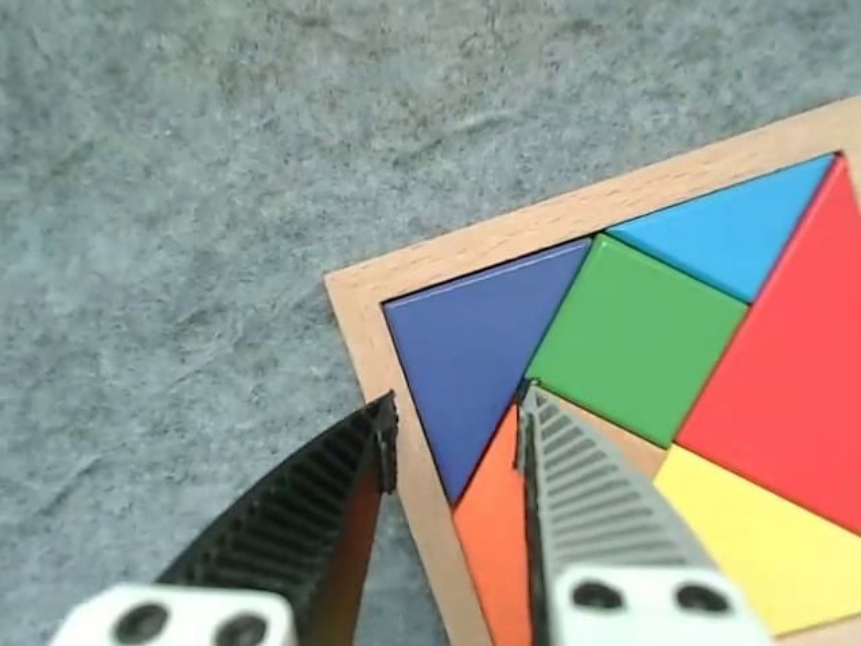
If a detector's box slid from the green square onto the dark blue triangle by mistake, did it slide left or right?

left

If a vertical line swept across the image from left to right, which would it hit last: the dark blue triangle or the green square?

the green square

